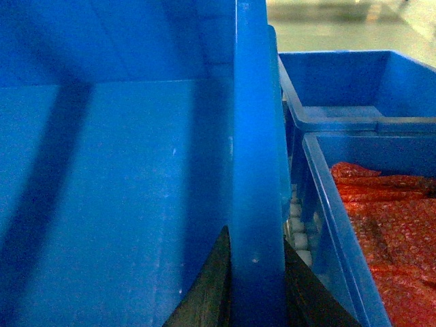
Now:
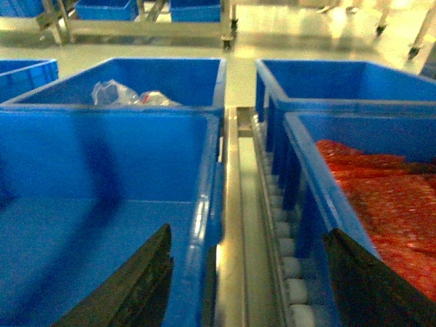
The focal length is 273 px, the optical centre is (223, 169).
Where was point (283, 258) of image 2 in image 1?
hidden
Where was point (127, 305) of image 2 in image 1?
on the gripper
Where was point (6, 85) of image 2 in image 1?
hidden
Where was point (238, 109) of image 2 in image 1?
hidden
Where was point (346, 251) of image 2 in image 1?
on the gripper
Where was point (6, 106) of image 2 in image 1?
hidden
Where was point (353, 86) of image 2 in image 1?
[375, 77]
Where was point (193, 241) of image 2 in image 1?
moved
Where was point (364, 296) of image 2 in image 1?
on the gripper
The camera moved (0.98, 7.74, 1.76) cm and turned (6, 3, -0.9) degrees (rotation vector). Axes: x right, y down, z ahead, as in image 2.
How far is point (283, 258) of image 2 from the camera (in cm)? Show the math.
Same point in image 1: hidden, so can't triangulate
Depth by eye ~ 39.3 cm
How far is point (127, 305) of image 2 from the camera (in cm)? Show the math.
Same point in image 1: it moves with the camera, so can't triangulate
Depth by eye ~ 6.5 cm
